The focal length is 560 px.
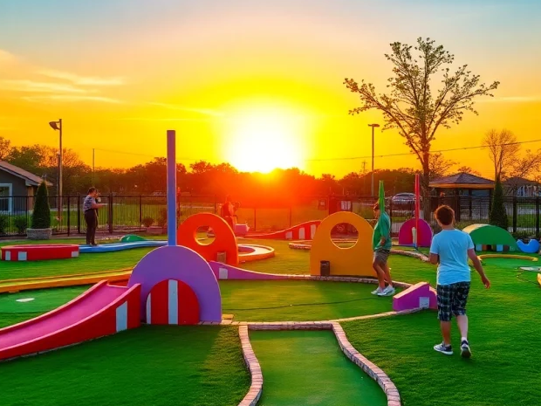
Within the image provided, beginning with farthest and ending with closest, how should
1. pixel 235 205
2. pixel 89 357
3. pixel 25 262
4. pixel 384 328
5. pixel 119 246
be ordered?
pixel 235 205, pixel 119 246, pixel 25 262, pixel 384 328, pixel 89 357

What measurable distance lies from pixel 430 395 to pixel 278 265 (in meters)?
9.90

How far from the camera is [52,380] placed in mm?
5526

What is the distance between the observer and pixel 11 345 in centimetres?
652

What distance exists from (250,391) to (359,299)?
17.3ft

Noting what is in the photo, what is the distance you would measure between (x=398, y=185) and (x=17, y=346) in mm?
66475

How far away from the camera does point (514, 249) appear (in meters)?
18.2

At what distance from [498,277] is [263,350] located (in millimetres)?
7826

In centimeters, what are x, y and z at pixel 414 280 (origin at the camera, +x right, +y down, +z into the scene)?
(309, 167, 1211)

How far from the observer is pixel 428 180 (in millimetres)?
27224

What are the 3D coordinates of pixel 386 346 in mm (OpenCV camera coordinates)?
(1359, 1666, 6578)

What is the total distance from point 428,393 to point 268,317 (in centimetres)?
374

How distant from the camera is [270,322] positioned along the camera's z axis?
7.81 metres

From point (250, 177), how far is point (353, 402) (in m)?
65.5

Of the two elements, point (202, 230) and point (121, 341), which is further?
point (202, 230)

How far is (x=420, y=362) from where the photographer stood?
5.91 m

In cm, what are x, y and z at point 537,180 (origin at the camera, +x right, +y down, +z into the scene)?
(2999, -256, 6265)

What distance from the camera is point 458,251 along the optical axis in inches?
240

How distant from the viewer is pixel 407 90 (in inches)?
1062

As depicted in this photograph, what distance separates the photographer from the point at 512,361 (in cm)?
600

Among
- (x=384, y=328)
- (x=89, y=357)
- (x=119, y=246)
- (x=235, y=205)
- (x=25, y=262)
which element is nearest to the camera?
(x=89, y=357)

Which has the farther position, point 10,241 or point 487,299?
point 10,241

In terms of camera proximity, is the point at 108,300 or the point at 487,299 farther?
the point at 487,299
